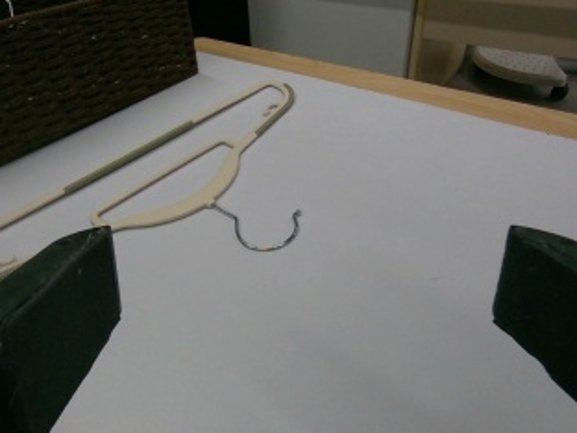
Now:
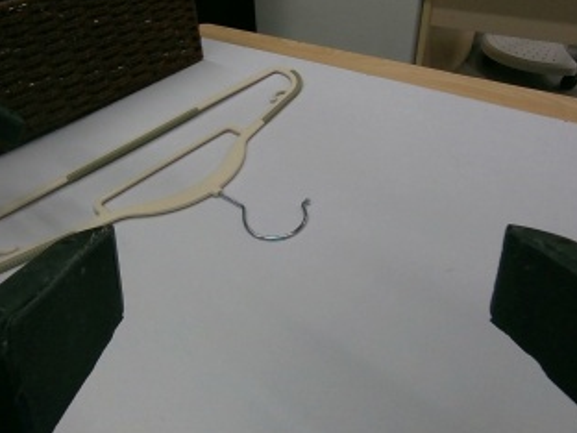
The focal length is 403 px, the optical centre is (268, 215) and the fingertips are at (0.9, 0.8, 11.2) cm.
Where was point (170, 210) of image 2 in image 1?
[165, 222]
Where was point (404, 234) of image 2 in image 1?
[394, 244]
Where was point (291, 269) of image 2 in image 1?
[283, 278]
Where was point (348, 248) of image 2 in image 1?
[339, 258]
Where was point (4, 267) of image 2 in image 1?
[2, 277]
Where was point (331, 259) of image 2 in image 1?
[322, 269]
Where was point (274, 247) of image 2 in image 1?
[267, 256]
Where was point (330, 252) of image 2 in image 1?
[321, 262]
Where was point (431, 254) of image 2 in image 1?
[422, 263]
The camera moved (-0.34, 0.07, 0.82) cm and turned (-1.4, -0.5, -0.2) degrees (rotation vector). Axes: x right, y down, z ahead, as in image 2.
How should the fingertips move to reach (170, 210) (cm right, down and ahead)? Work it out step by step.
In image 1: (165, 222)
Lens distortion: small
With the camera's turn undone = (165, 222) rotated by (1.4, 0.5, 0.2) degrees = (169, 212)
Shift in y = 212 - 210 = 2 px, too small to triangulate
Depth ≈ 31.2 cm
Right of the camera = (x - centre x) * depth / focal length = (170 - 268) * 31.2 / 403 = -7.6 cm
Down from the camera = (y - centre y) * depth / focal length = (210 - 215) * 31.2 / 403 = -0.4 cm
From the fingertips = (right, down, depth) - fingertips = (-7.6, -0.4, 31.2) - (0.9, 0.8, 11.2) = (-8.5, -1.2, 20.0) cm
Would closing now pinch that exact spot? no
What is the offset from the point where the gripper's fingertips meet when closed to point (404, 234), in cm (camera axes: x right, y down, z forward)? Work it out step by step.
In image 1: (394, 244)
Lens distortion: small
With the camera's turn undone = (394, 244) rotated by (1.4, 0.5, 0.2) degrees = (398, 235)
Shift in x = 398 - 404 = -6 px, too small to triangulate
Depth ≈ 27.4 cm
Right of the camera = (x - centre x) * depth / focal length = (404 - 268) * 27.4 / 403 = 9.2 cm
Down from the camera = (y - centre y) * depth / focal length = (234 - 215) * 27.4 / 403 = 1.3 cm
From the fingertips = (right, down, depth) - fingertips = (9.2, 1.3, 27.4) - (0.9, 0.8, 11.2) = (8.3, 0.5, 16.2) cm
Would closing now pinch that exact spot? no
